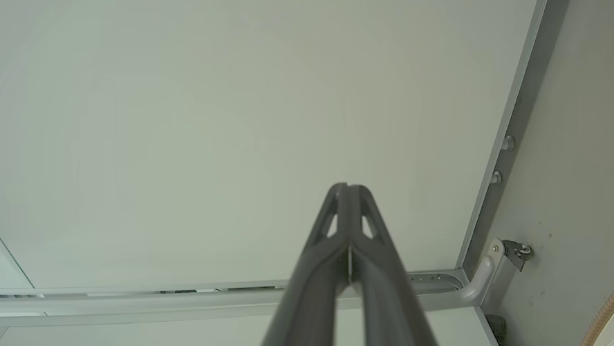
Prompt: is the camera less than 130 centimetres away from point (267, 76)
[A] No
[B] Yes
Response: B

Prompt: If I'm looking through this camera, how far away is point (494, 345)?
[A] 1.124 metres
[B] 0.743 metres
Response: B

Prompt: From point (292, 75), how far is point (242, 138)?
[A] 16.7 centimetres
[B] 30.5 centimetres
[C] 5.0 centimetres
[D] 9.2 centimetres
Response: A

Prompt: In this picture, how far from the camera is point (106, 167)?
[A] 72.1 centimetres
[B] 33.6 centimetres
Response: A

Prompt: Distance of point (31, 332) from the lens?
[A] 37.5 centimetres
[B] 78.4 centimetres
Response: B

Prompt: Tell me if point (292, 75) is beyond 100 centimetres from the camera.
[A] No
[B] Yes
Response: A

